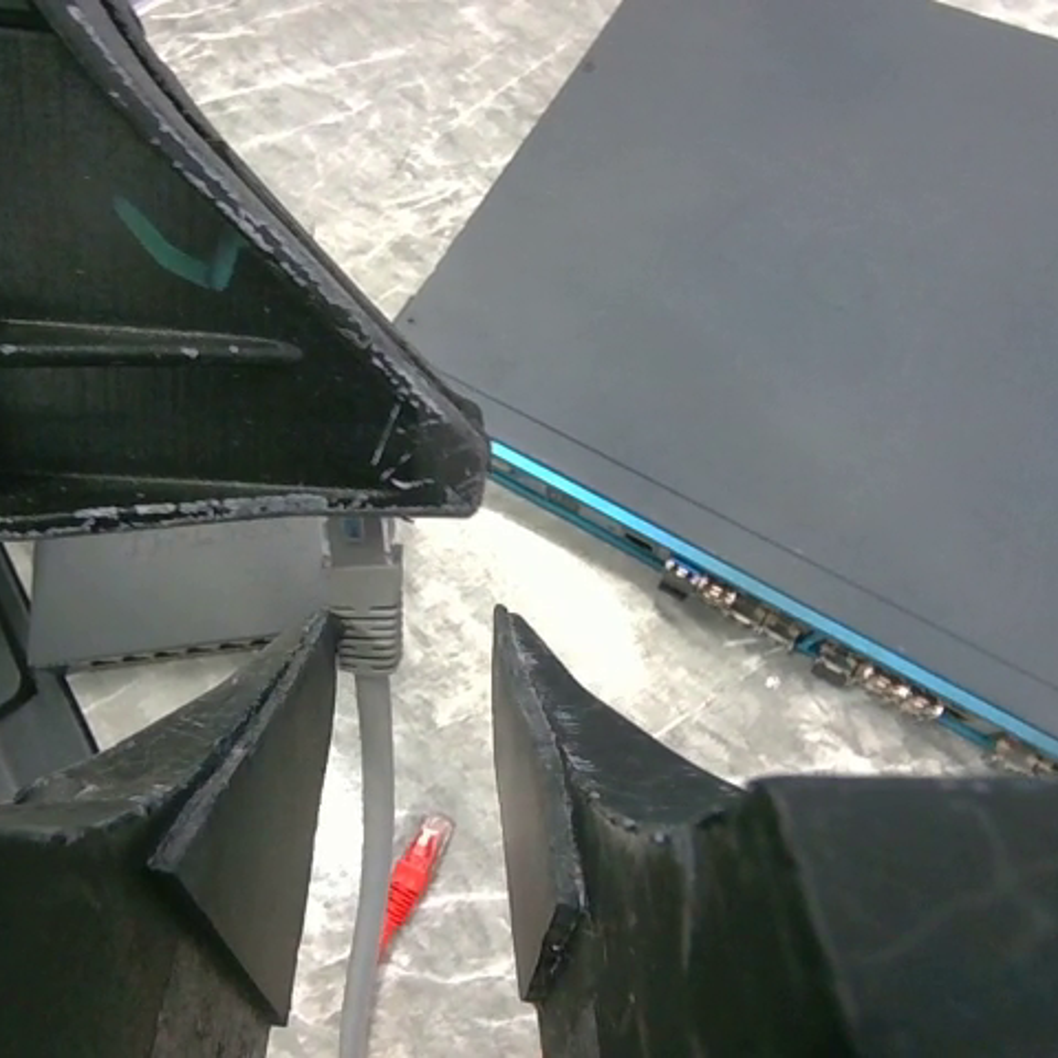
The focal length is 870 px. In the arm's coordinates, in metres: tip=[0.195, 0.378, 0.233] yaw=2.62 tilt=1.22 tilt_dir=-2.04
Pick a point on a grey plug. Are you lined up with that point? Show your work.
Grey plug: pixel (366, 578)
Where the gripper would land, going straight down: (409, 631)
Offset right in the image ≈ -0.007 m
Offset up in the image ≈ 0.008 m
Image right, in the arm's axes = (cos(yaw), sin(yaw)) = (cos(2.62), sin(2.62)) = (-0.867, 0.498)
Image up, in the arm's axes = (-sin(yaw), cos(yaw)) = (-0.498, -0.867)
Move = offset right × image right + offset up × image up = -0.007 × (-0.867, 0.498) + 0.008 × (-0.498, -0.867) = (0.002, -0.010) m
New position = tip + move = (0.195, 0.378) + (0.002, -0.010) = (0.197, 0.368) m
Distance to move = √(0.002² + (-0.010)²) = 0.010 m
Lined up (within 0.02 m)? 0.010 < 0.02, so yes
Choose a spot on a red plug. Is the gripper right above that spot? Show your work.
Red plug: pixel (415, 865)
Where the gripper would land, going straight down: (409, 631)
Offset right in the image ≈ -0.038 m
Offset up in the image ≈ -0.045 m
Image right, in the arm's axes = (cos(yaw), sin(yaw)) = (cos(2.62), sin(2.62)) = (-0.867, 0.498)
Image up, in the arm's axes = (-sin(yaw), cos(yaw)) = (-0.498, -0.867)
Move = offset right × image right + offset up × image up = -0.038 × (-0.867, 0.498) + (-0.045) × (-0.498, -0.867) = (0.055, 0.020) m
New position = tip + move = (0.195, 0.378) + (0.055, 0.020) = (0.250, 0.398) m
Distance to move = √(0.055² + 0.020²) = 0.059 m
Lined up (within 0.02 m)? 0.059 ≥ 0.02, so no
